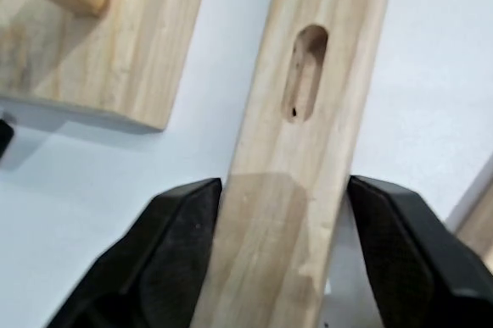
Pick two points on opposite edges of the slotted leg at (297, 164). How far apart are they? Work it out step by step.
Actual span ≈ 4.0 cm
Edges: (235, 150), (348, 176)
Span in the image = √((348 - 235)² + (176 - 150)²) = 116 px
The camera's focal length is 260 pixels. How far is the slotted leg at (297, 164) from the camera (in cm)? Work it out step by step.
Depth = focal length · actual span / span in the image = 260 · 4.0 / 116 = 9.0 cm
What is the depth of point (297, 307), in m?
0.081
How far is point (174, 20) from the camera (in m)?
0.109
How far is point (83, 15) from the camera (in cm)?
9.7
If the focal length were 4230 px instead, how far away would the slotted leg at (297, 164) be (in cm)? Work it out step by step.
Depth = focal length · actual span / span in the image = 4230 · 4.0 / 116 = 145.9 cm
